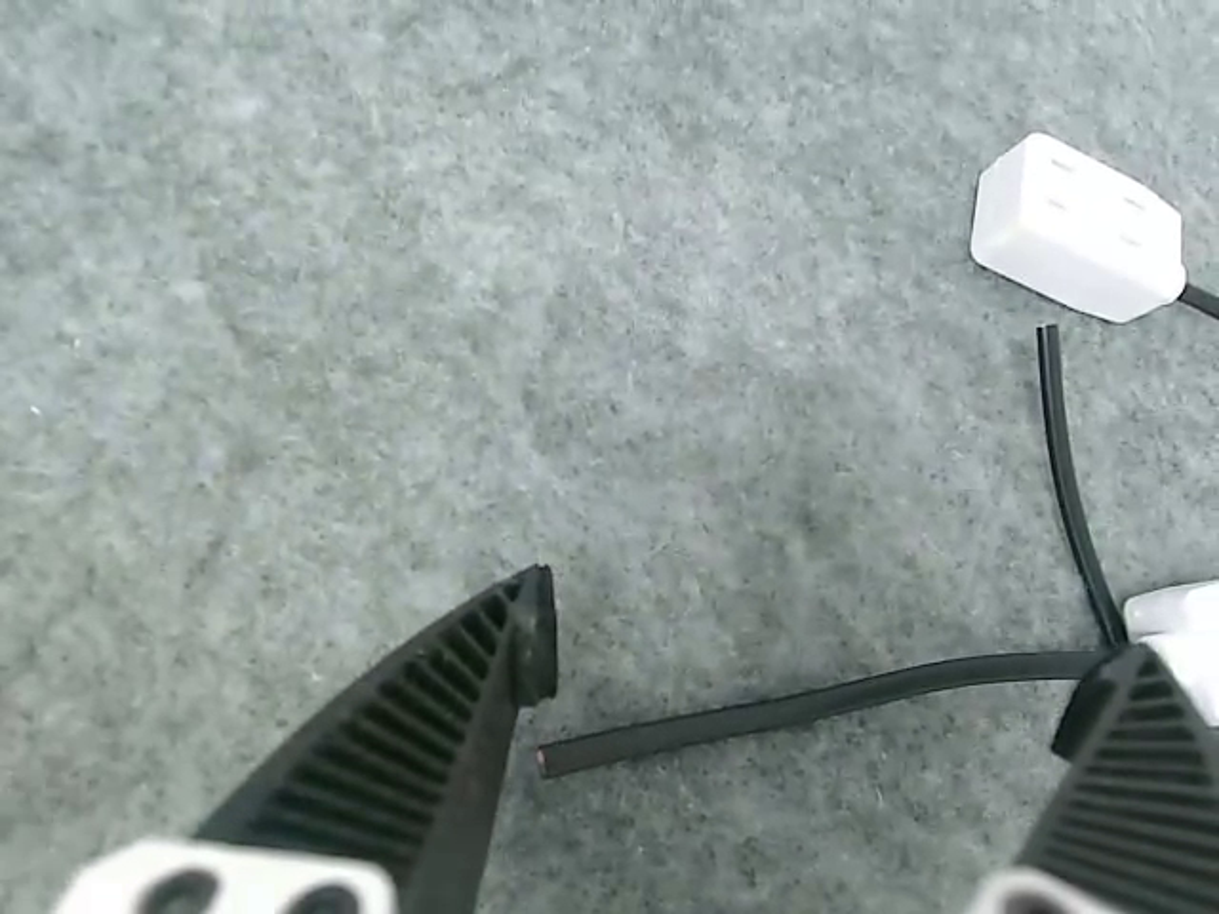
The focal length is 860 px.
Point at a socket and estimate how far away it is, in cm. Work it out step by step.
Location: (1077, 229)
Edges: (1069, 306), (1133, 179)
Size in pixels = √((1133 − 1069)² + (306 − 179)²) = 142 px
Physical size ≈ 3.3 cm
Depth = focal length × physical size / size in pixels = 860 × 3.3 / 142 = 20.0 cm
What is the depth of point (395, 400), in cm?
15.8
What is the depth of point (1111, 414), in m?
0.21
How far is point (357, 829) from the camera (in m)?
0.08
